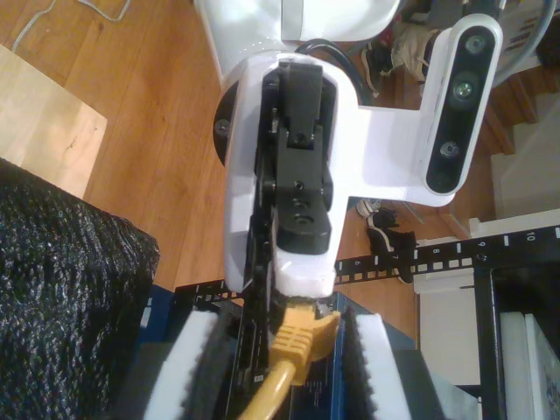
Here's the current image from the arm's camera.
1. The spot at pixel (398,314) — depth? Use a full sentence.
The camera sees the spot at pixel (398,314) at a depth of 11 feet.
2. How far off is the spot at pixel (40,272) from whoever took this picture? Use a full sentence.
Along the camera's viewing axis, the spot at pixel (40,272) is 2 feet out.
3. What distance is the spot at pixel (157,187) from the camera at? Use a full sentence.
The spot at pixel (157,187) lies at roughly 6 feet from the camera.
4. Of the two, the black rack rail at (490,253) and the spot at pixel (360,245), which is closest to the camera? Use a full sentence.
The nearer to the camera, of the black rack rail at (490,253) and the spot at pixel (360,245), is the black rack rail at (490,253).
